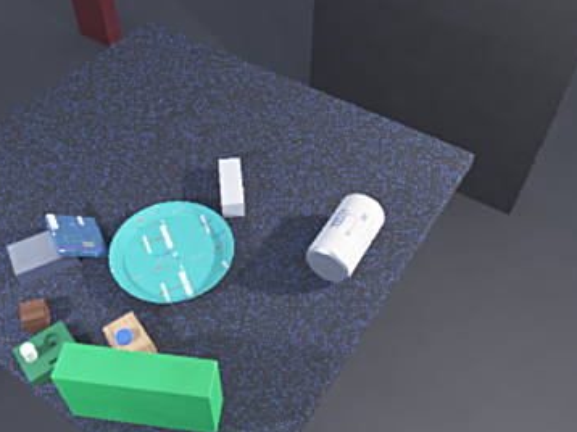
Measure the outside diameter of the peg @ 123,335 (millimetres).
21
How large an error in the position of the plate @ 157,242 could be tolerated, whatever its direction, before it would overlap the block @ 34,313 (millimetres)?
95
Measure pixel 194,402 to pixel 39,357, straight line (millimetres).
236
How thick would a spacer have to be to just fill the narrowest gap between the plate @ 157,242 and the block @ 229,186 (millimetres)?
11
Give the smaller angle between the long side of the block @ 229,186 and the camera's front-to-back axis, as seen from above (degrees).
9
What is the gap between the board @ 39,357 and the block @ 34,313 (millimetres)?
10
